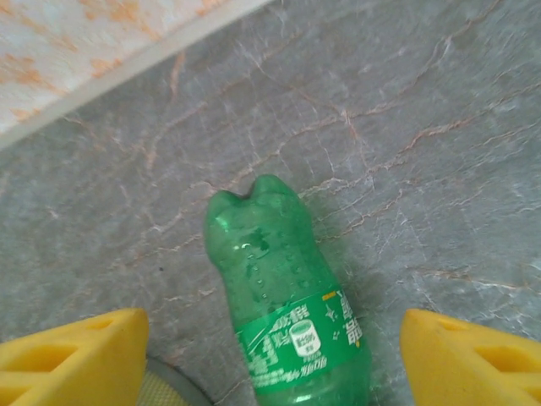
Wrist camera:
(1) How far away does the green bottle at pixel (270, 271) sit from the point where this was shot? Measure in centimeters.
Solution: Depth: 16 cm.
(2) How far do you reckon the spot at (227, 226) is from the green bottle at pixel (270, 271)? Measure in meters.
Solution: Best guess: 0.03 m.
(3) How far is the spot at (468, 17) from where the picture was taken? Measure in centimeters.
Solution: 18 cm or so.
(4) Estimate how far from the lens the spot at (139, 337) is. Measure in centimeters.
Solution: It's 9 cm away.
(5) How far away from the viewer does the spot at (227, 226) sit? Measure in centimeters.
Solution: The camera is 17 cm from the spot at (227, 226).
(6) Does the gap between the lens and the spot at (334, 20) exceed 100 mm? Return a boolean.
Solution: true
